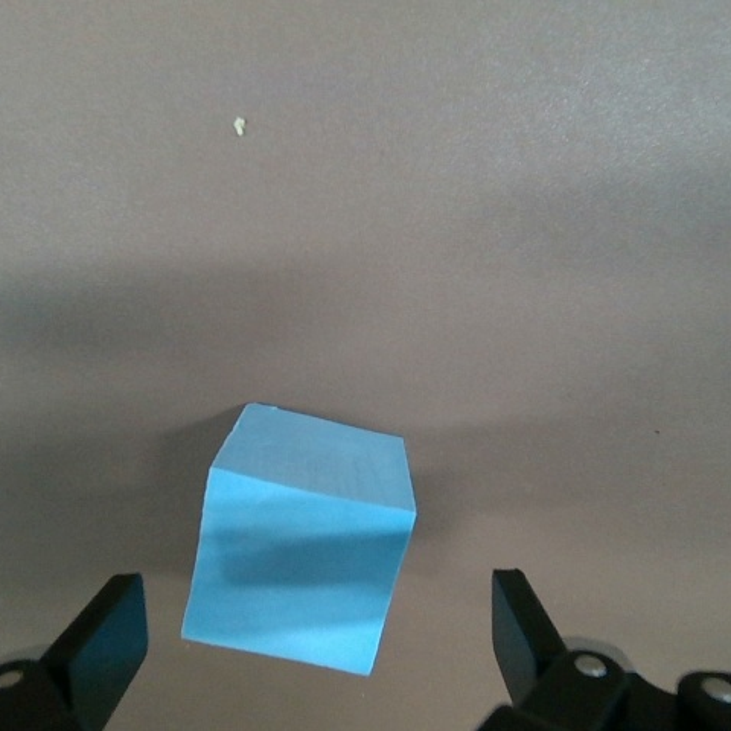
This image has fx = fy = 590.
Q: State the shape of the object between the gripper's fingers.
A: Roughly a cube
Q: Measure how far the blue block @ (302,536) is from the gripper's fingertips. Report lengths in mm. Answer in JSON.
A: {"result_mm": 13}
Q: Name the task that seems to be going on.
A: Picking up a block
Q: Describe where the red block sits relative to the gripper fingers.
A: The block is actually blue, and it sits between the two gripper fingers.
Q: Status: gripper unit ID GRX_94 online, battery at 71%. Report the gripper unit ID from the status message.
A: The gripper unit ID is GRX_94.
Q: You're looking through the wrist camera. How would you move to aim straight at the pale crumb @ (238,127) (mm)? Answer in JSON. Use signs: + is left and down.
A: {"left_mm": 29, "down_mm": -136}
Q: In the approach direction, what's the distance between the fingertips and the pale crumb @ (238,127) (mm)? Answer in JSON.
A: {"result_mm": 49}
